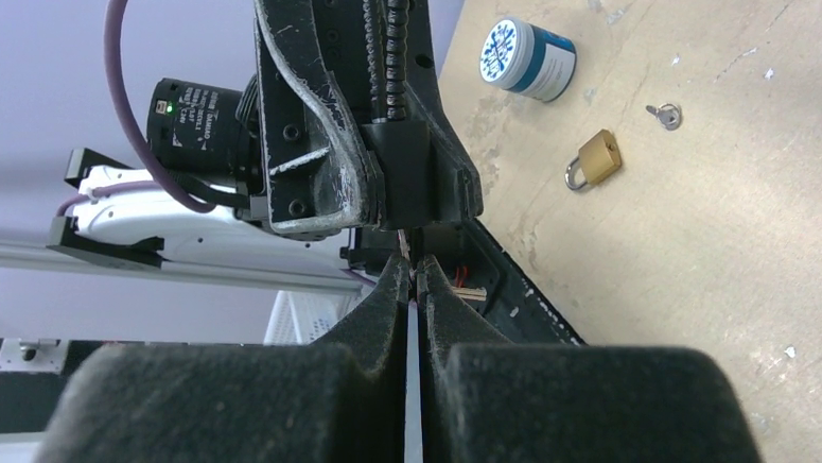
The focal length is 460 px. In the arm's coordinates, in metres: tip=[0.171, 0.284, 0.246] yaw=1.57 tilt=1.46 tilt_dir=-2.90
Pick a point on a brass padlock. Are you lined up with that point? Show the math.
Brass padlock: at (599, 160)
Where the gripper would land, going straight down: (817, 317)
Gap right in the picture ≈ -0.106 m
Gap up in the picture ≈ 0.145 m
Picture right, in the arm's axes = (cos(yaw), sin(yaw)) = (cos(1.57), sin(1.57)) = (0.001, 1.000)
Picture up, in the arm's axes = (-sin(yaw), cos(yaw)) = (-1.000, 0.001)
Move = gap right · picture right + gap up · picture up = -0.106 · (0.001, 1.000) + 0.145 · (-1.000, 0.001) = (-0.145, -0.106) m
New position = tip + move = (0.171, 0.284) + (-0.145, -0.106) = (0.026, 0.178) m
Distance to move = √((-0.145)² + (-0.106)²) = 0.180 m
Lined up (within 0.02 m)? 0.180 ≥ 0.02, so no
